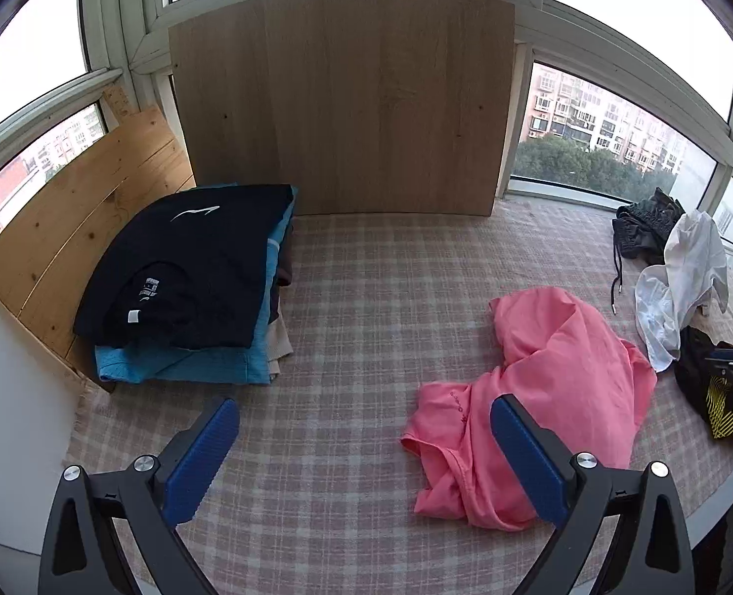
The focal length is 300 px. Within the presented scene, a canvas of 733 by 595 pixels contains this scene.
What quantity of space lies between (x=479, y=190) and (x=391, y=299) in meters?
0.274

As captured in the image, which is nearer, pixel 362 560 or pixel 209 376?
pixel 362 560

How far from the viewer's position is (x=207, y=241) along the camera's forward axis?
276 millimetres

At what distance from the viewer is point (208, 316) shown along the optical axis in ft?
0.794

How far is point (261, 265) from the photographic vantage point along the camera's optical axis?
282mm

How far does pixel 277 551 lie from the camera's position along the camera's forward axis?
19.5cm

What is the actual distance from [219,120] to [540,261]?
1.849ft

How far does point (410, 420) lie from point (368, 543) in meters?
0.129

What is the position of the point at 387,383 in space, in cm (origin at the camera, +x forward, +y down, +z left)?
(30.9, 9.0, -2.2)

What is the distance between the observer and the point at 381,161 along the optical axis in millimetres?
451

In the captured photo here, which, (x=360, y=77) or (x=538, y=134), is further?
(x=538, y=134)

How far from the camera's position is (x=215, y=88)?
344 mm

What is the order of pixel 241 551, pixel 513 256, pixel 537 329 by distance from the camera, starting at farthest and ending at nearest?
pixel 513 256, pixel 537 329, pixel 241 551

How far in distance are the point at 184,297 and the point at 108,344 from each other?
0.115 metres

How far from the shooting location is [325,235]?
460mm

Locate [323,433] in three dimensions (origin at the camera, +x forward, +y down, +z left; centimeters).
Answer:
(27.4, 13.3, 4.2)

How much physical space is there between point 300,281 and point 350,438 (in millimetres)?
215

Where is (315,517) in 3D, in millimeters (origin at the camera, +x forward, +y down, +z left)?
(220, 199, 47)

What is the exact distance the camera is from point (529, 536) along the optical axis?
0.195 meters

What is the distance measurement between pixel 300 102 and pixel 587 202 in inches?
25.90

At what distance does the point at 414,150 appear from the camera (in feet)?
1.432

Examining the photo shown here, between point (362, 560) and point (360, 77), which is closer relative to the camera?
point (362, 560)

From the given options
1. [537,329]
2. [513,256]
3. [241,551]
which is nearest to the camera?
[241,551]
